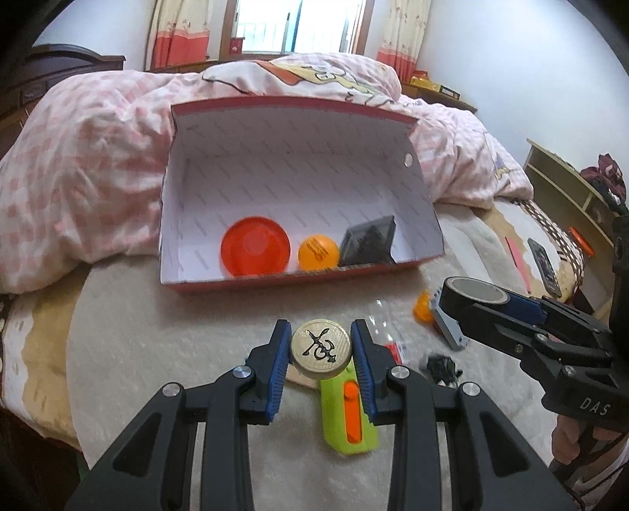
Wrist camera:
Input: distance between the surface at (x=363, y=141) and the gold coin-like disc at pixel (x=322, y=348) in centimetres? Not visible? Then just say "none".
Output: I get 26.5cm.
Input: Point to the orange ball, then give the depth in centimetres. Not visible? Then just say "none".
Output: (x=318, y=252), 21.4cm
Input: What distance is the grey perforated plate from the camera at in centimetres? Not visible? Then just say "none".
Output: none
Input: Checking: how far is the dark packet from my camera right now in centimetres? Not visible? Then just say "none".
Output: Approximately 23.4cm.
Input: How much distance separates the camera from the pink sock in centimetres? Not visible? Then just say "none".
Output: none
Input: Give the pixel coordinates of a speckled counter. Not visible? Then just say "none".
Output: none
